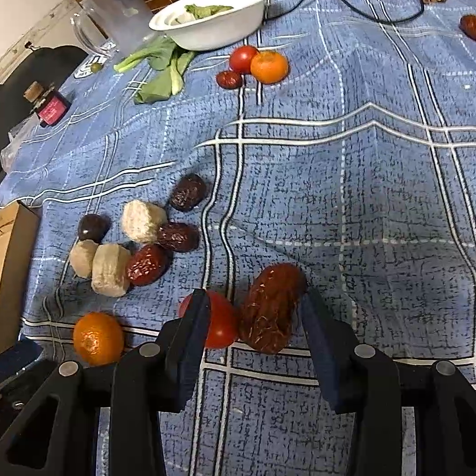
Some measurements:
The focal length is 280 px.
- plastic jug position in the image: (117, 17)
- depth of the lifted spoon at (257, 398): no lifted spoon in view
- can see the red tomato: YES
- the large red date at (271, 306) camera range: 0.12 meters
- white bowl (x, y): (212, 19)
